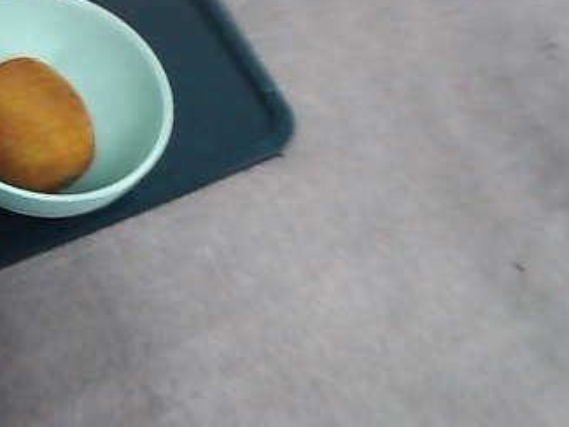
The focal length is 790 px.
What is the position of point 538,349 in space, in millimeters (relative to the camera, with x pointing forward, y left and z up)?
(492, -154, -83)

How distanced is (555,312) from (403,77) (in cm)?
18.5

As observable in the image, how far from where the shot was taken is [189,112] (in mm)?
479

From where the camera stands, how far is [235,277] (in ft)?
1.44

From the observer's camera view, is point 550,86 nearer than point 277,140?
No

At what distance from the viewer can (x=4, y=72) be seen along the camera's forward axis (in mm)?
396

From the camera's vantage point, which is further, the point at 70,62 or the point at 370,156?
the point at 370,156

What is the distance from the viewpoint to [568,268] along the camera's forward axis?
0.53 m

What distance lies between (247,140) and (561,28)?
298 mm

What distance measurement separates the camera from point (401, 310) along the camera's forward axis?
0.47m

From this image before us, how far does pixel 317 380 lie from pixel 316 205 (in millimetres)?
110

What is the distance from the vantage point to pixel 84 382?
379 mm

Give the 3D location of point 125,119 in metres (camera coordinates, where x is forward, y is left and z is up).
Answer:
(0.426, 0.085, 0.050)

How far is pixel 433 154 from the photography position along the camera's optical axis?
536 mm

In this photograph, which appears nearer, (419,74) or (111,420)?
(111,420)

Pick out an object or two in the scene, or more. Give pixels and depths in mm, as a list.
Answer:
- mint-green bowl (125, 62): 427 mm
- orange-brown fruit (30, 125): 383 mm
- plate (217, 62): 503 mm

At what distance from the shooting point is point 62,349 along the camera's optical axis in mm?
383

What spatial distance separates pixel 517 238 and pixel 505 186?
0.04m
